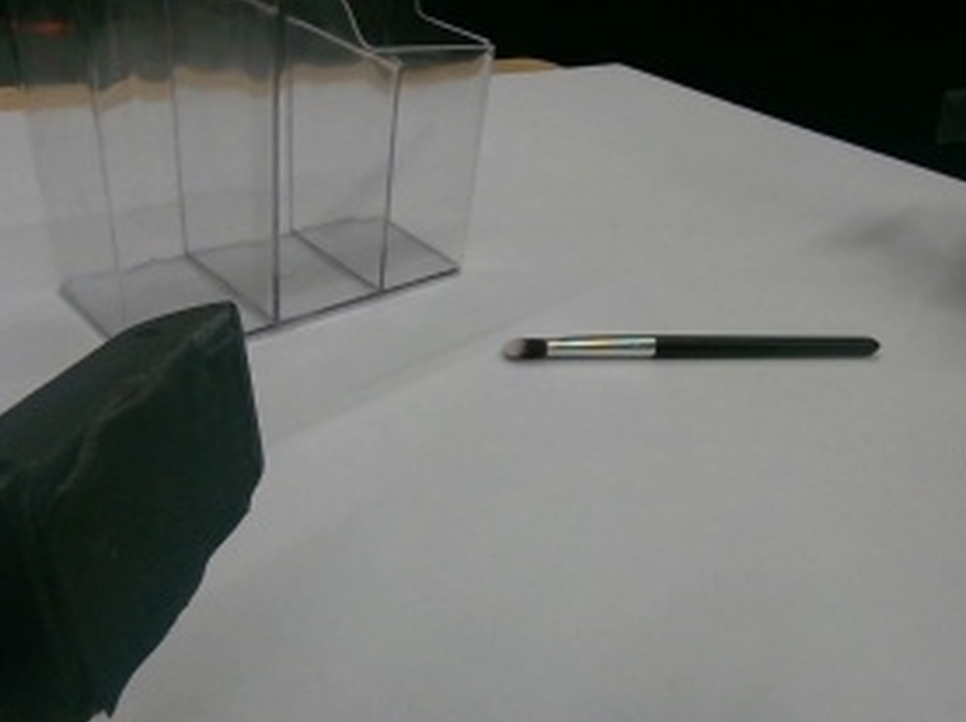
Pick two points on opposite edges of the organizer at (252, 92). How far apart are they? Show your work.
True size: about 13.1 cm
Edges: (33, 139), (479, 139)
Apparent size = 479 - 33 = 446 px
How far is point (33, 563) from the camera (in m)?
0.06
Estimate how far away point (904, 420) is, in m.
0.27
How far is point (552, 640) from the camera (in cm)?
16.3
